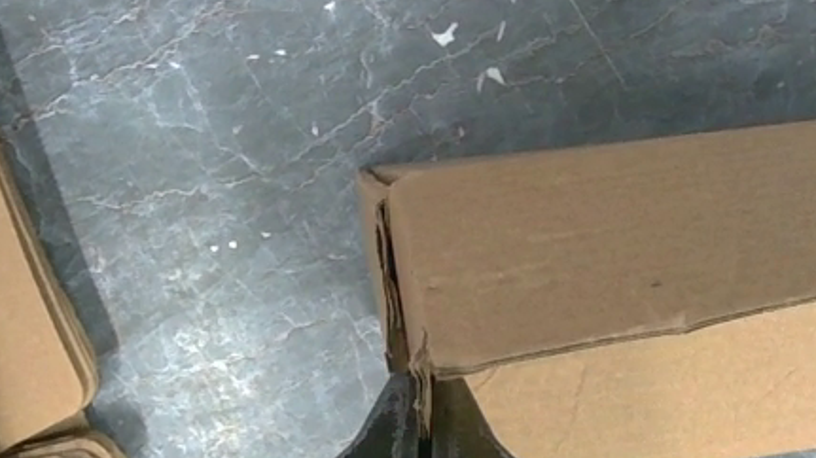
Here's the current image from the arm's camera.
Query: Along the direction of approach, how far does the cardboard at pixel (784, 286) lie ahead of the tips? I need it in centimeters.
Result: 1.4 cm
Query: Do we move right or left to line up with the cardboard at pixel (784, 286)?
Result: right
